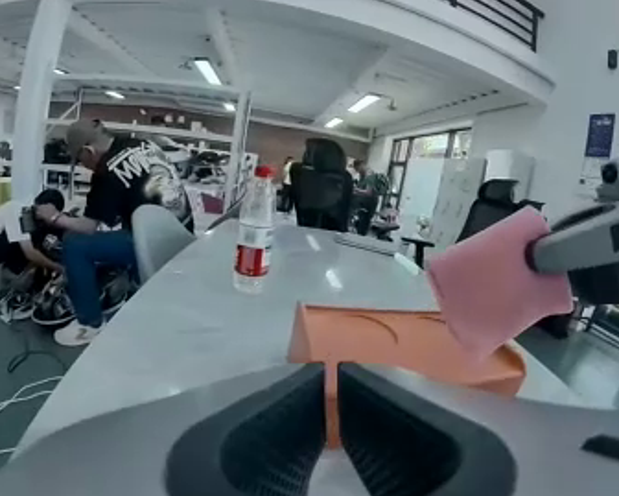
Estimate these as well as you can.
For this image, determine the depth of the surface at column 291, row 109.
Maybe 4.70 m.

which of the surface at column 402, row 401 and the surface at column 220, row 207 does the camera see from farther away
The surface at column 220, row 207 is further.

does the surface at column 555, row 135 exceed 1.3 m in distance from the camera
Yes

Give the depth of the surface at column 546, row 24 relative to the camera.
Around 2.13 m.

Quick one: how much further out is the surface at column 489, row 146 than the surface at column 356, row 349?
Estimated 2.99 m.

